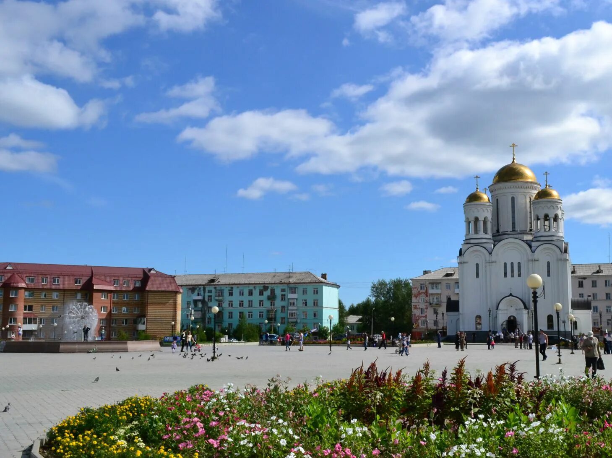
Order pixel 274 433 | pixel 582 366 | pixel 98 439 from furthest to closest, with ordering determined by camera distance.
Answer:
pixel 582 366 → pixel 98 439 → pixel 274 433

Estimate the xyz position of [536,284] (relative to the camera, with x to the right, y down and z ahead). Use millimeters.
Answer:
(6712, 1605, 18344)

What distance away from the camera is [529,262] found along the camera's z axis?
67.8m

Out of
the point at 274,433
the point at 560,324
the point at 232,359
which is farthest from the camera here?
the point at 560,324

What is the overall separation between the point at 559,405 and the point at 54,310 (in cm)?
7148

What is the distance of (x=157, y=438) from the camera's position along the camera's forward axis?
7.97m

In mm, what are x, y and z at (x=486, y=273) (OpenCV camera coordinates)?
(19845, 4915, 69375)

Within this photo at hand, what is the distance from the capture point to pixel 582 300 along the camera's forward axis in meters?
72.2

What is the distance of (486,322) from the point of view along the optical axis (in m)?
67.9

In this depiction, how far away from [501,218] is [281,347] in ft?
116

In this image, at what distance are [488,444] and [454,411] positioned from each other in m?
2.34

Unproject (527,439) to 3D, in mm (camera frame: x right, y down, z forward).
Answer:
(1995, 1895, 5668)

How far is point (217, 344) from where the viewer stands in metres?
58.2

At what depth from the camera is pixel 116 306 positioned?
7450cm

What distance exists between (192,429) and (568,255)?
66263 millimetres

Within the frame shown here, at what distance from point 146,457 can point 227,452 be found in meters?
0.92

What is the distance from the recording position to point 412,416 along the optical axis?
8.30 meters

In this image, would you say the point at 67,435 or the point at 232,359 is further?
the point at 232,359

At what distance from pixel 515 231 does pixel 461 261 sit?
740 cm

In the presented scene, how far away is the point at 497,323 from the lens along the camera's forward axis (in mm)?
66625

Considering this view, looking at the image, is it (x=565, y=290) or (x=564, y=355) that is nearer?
(x=564, y=355)

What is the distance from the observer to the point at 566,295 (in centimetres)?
6556

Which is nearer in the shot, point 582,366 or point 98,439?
point 98,439
